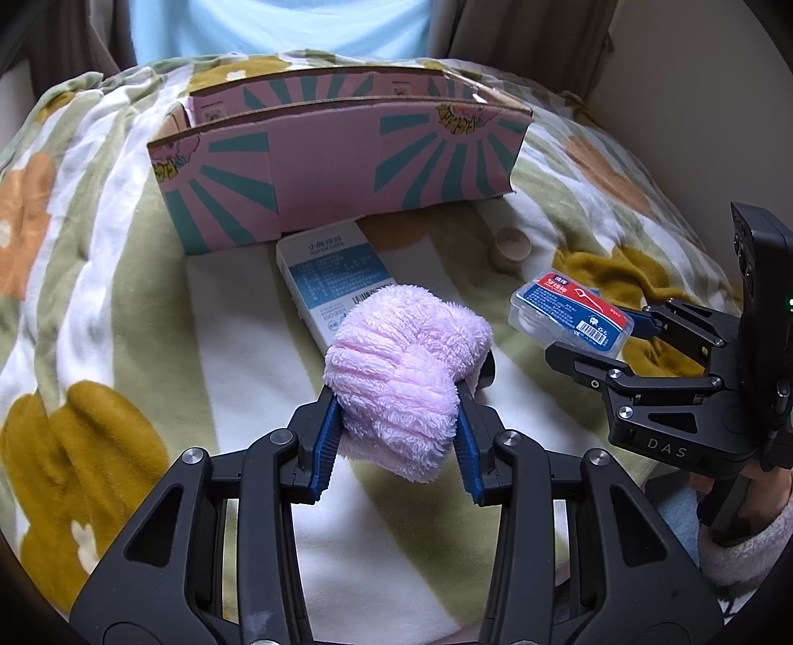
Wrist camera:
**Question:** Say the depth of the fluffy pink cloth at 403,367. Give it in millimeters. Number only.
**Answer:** 105

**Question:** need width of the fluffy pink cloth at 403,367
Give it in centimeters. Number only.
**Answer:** 5.0

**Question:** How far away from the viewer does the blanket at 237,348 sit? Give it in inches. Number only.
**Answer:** 7.3

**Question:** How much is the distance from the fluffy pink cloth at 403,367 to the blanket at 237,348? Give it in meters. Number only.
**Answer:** 0.136

